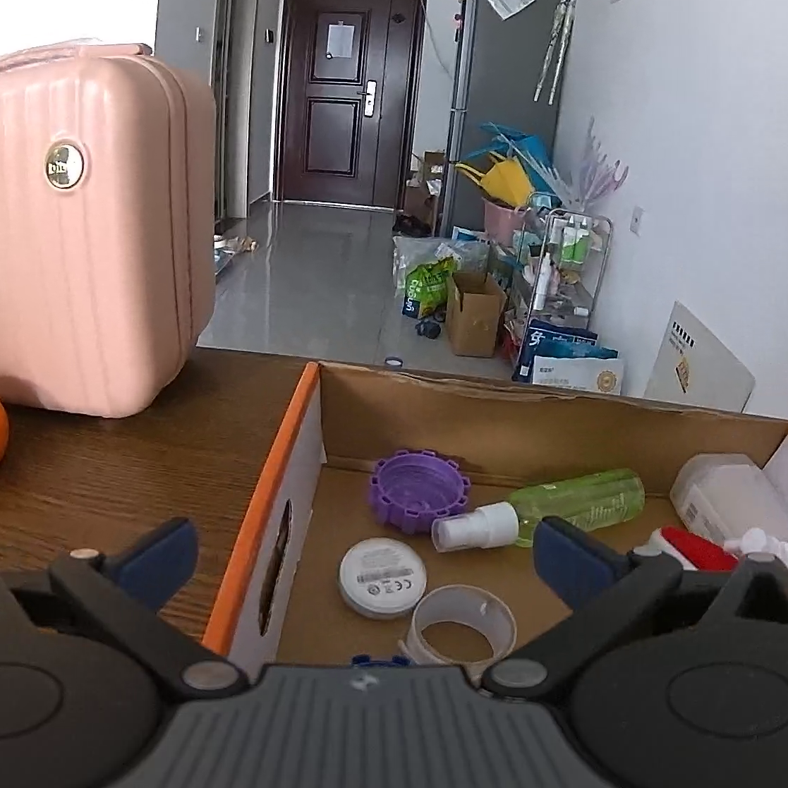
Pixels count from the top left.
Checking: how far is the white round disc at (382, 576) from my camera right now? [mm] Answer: 237 millimetres
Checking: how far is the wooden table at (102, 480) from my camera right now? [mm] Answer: 286 millimetres
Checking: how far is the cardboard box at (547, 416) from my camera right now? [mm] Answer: 289 millimetres
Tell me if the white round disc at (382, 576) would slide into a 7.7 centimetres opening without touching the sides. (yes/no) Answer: Yes
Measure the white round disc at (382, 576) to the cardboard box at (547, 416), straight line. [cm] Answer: 13.1 centimetres
